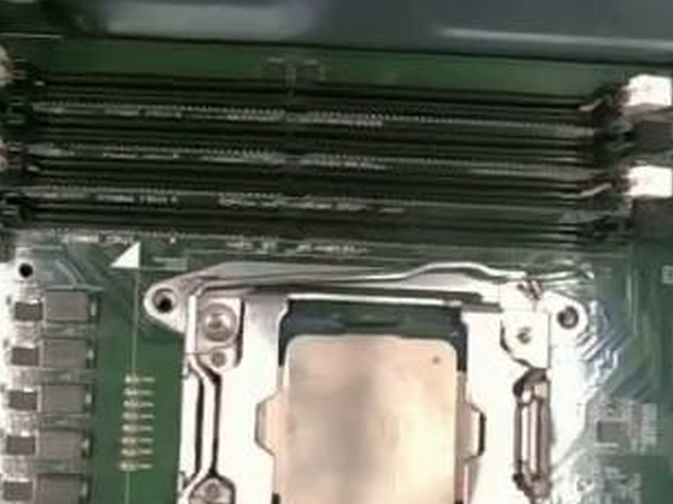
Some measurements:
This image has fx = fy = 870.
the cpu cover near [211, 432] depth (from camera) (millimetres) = 189
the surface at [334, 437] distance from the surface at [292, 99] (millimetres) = 78
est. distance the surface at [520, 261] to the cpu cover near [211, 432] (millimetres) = 82
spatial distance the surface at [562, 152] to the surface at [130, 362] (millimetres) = 112
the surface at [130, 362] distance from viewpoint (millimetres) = 194
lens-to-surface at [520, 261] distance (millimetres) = 210
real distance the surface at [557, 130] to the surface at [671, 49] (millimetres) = 33
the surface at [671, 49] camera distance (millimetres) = 219
